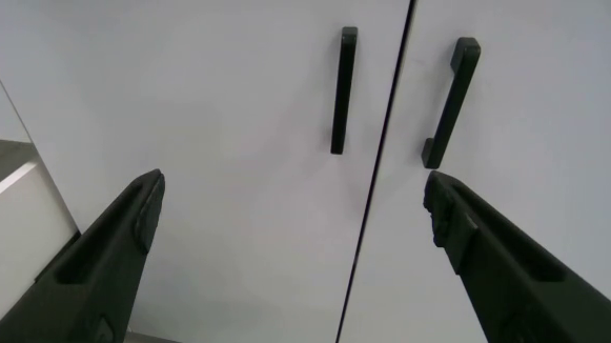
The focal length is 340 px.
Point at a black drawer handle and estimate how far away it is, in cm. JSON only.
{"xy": [467, 48], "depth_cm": 23.0}
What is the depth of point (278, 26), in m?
0.262
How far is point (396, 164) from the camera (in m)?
0.323
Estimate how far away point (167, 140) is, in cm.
35.4
